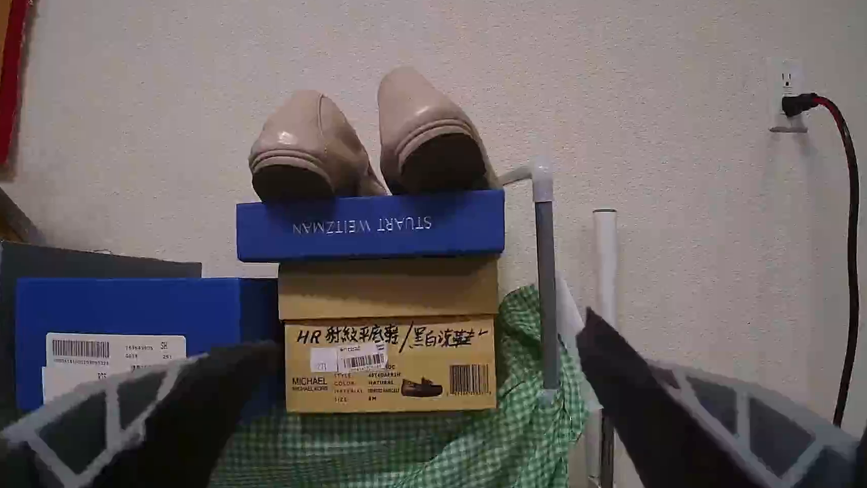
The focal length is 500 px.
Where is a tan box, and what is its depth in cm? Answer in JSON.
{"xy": [383, 336], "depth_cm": 32.4}
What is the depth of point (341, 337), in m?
0.325
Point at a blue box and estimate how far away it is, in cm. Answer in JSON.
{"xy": [411, 223], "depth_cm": 29.3}
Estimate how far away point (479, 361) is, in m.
0.322
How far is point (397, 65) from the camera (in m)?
0.669
